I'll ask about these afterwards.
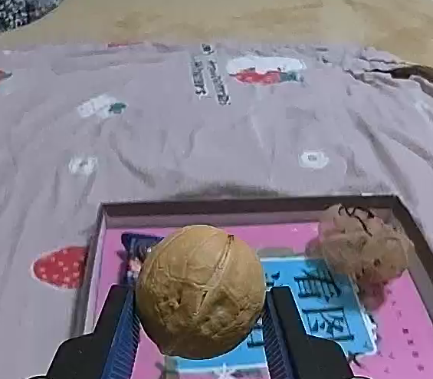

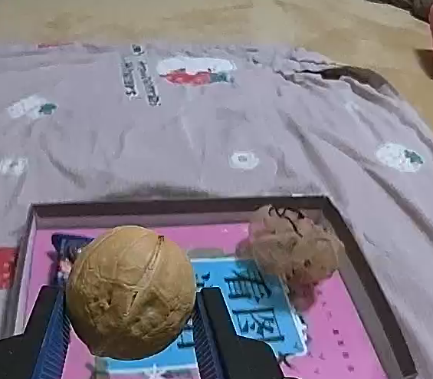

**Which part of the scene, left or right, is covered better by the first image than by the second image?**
left

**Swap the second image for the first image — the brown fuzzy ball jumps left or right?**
right

